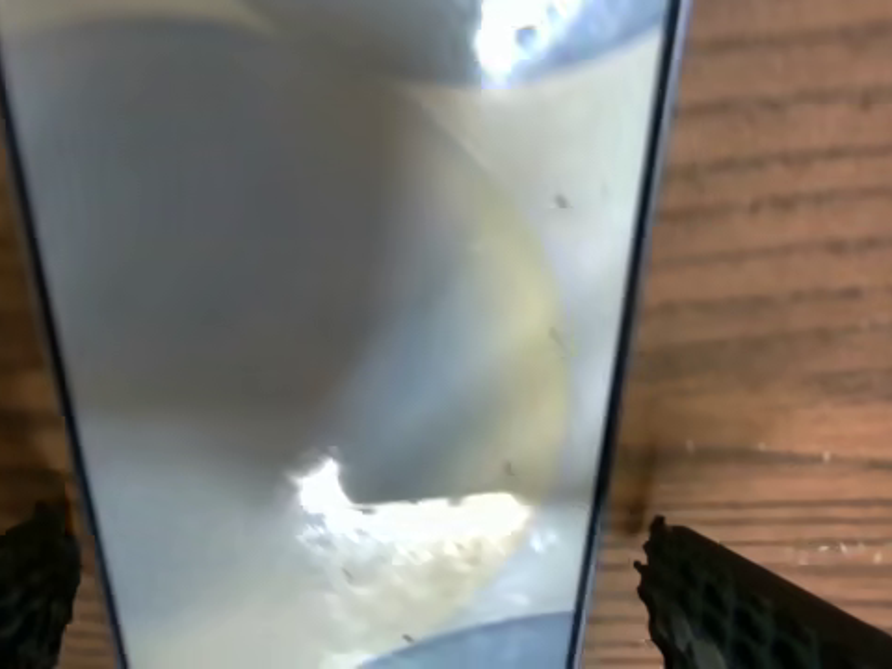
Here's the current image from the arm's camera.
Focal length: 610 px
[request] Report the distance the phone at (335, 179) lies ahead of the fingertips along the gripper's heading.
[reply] About 0.005 meters along the axis.
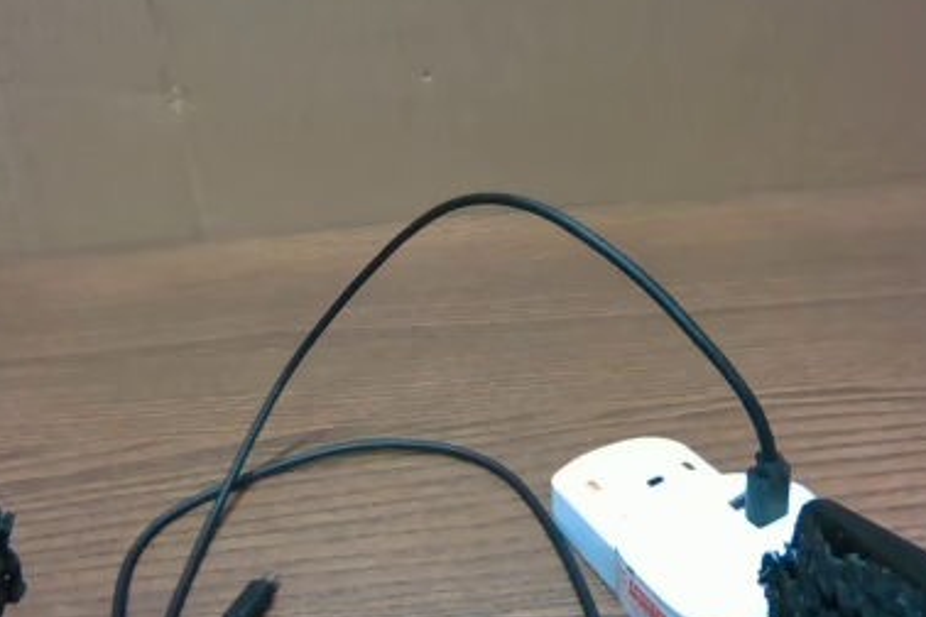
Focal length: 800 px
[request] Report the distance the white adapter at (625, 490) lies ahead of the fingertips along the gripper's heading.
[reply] About 0.172 meters along the axis.
